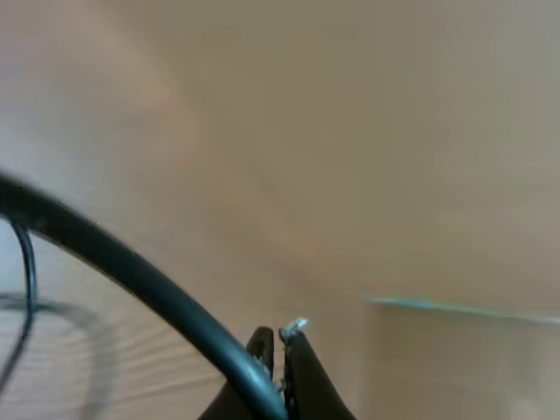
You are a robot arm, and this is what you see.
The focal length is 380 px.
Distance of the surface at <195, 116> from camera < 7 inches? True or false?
false

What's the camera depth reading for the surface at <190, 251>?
It's roughly 15.5 inches from the lens.

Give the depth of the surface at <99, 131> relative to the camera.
It's roughly 11.6 inches from the lens.

